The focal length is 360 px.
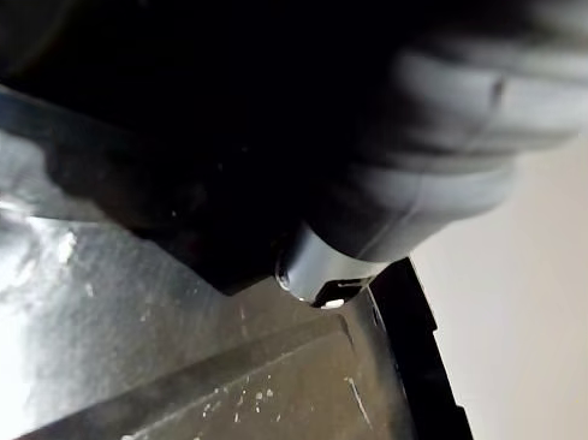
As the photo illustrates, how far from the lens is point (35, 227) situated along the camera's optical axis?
79mm

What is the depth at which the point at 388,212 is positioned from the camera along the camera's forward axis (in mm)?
80

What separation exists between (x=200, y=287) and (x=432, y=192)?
6.4 centimetres

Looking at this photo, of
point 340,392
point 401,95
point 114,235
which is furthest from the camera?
point 340,392

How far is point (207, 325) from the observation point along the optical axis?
0.10 meters

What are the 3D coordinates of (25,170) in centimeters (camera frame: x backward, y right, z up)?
(-7.9, -5.9, 1.1)

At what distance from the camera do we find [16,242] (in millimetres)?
75

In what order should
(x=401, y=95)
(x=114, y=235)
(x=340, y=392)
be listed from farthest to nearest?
(x=340, y=392) > (x=114, y=235) > (x=401, y=95)

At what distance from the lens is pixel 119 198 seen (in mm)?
95

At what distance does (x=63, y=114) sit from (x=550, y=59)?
97 millimetres

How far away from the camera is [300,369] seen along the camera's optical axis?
11.5cm

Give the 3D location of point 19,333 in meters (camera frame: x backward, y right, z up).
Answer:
(-0.072, -0.057, -0.023)

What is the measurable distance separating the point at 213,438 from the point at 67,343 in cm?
5.1

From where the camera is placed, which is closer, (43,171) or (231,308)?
(43,171)

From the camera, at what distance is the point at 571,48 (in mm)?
52

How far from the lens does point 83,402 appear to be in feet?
0.26

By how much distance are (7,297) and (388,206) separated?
82 millimetres

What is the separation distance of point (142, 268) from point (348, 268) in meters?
0.05

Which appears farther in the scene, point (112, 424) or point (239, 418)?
point (239, 418)

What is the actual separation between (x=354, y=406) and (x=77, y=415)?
0.09 metres

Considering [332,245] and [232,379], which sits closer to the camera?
[332,245]

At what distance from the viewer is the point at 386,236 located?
8.4cm

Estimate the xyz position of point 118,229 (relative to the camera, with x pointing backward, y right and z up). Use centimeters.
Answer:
(-9.2, -4.5, -0.2)
